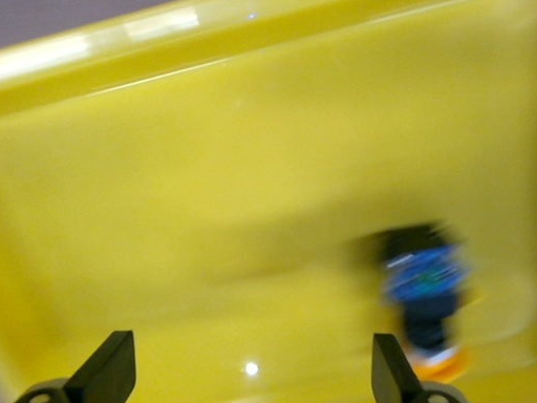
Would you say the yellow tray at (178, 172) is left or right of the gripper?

left

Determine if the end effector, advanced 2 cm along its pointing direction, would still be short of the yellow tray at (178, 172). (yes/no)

Yes.

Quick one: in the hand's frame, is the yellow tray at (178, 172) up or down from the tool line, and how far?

6.6 cm up.

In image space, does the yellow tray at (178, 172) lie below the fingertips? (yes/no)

No.

